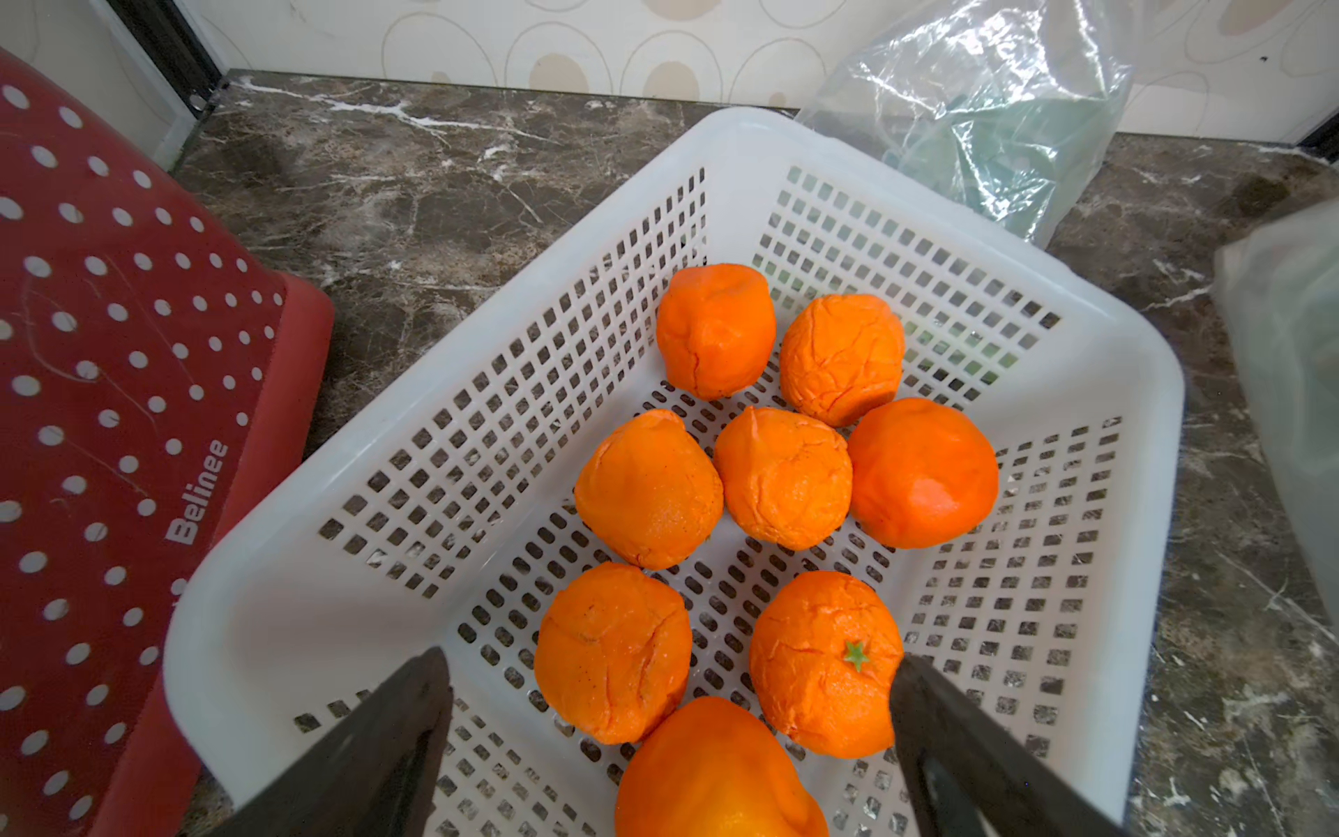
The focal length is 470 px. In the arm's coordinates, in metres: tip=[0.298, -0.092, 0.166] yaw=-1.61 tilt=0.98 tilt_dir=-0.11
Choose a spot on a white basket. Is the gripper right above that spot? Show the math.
White basket: at (420, 538)
Where the gripper would land: (637, 687)
Gap right in the picture ~ -0.097 m
Gap up in the picture ~ 0.054 m
Picture right, in the arm's axes = (cos(yaw), sin(yaw)) = (cos(-1.61), sin(-1.61)) = (-0.039, -0.999)
Picture up, in the arm's axes = (-sin(yaw), cos(yaw)) = (0.999, -0.039)
Move = gap right * picture right + gap up * picture up = -0.097 * (-0.039, -0.999) + 0.054 * (0.999, -0.039) = (0.058, 0.095) m
Target = tip + move = (0.298, -0.092) + (0.058, 0.095) = (0.356, 0.003) m
Distance to move = sqrt(0.058**2 + 0.095**2) = 0.111 m
Lined up (within 0.02 m)? 0.111 >= 0.02, so no
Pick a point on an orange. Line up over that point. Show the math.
Orange: at (825, 655)
Where the gripper would land: (637, 687)
Gap right in the picture ~ 0.075 m
Gap up in the picture ~ 0.011 m
Picture right, in the arm's axes = (cos(yaw), sin(yaw)) = (cos(-1.61), sin(-1.61)) = (-0.039, -0.999)
Picture up, in the arm's axes = (-sin(yaw), cos(yaw)) = (0.999, -0.039)
Move = gap right * picture right + gap up * picture up = 0.075 * (-0.039, -0.999) + 0.011 * (0.999, -0.039) = (0.008, -0.075) m
Target = tip + move = (0.298, -0.092) + (0.008, -0.075) = (0.306, -0.167) m
Distance to move = sqrt(0.008**2 + (-0.075)**2) = 0.075 m
Lined up before the move (within 0.02 m)? 0.075 >= 0.02, so no
